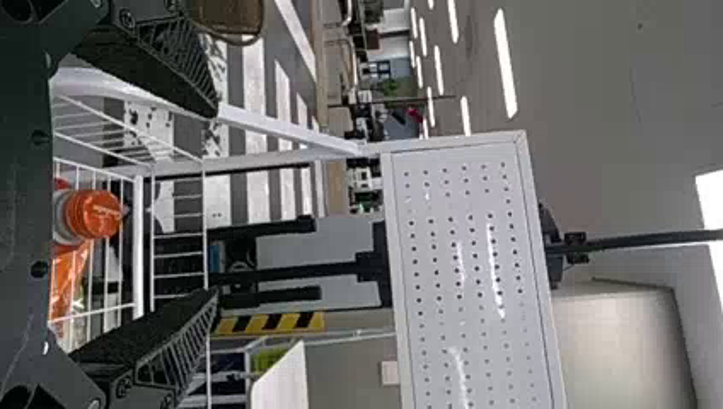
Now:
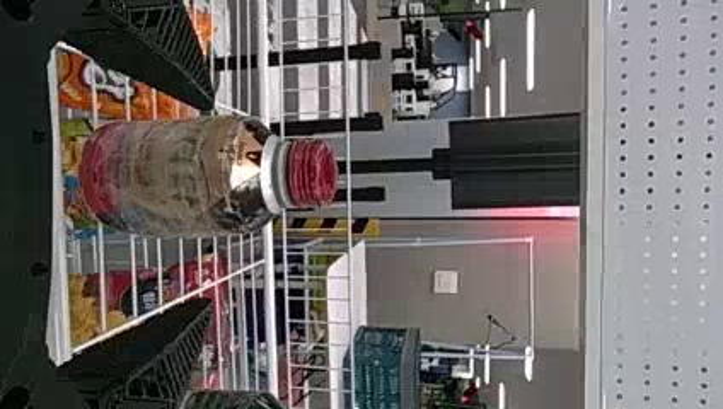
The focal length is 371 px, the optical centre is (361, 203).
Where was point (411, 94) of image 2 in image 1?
[366, 171]
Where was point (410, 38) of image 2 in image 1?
[360, 121]
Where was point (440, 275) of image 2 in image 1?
[386, 366]
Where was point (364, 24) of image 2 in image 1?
[314, 113]
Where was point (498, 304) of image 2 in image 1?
hidden
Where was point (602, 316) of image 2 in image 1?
out of view
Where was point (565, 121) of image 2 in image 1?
hidden
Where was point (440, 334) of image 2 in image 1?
out of view
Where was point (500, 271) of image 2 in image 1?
hidden
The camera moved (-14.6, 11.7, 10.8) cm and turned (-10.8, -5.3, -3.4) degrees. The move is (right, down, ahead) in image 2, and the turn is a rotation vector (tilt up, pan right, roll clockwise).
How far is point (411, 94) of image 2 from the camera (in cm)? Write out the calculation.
Match in image 1: (366, 171)
Lens distortion: small
Without the rotation = (366, 171) rotated by (10.8, 5.3, 3.4) degrees = (405, 100)
Disparity in x = 405 - 411 = -6 px, too small to triangulate
Depth ≈ 848.9 cm
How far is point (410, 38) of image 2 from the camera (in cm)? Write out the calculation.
Match in image 1: (360, 121)
Lens distortion: small
Without the rotation = (360, 121) rotated by (10.8, 5.3, 3.4) degrees = (403, 44)
Disparity in x = 403 - 410 = -7 px, too small to triangulate
Depth ≈ 883.4 cm
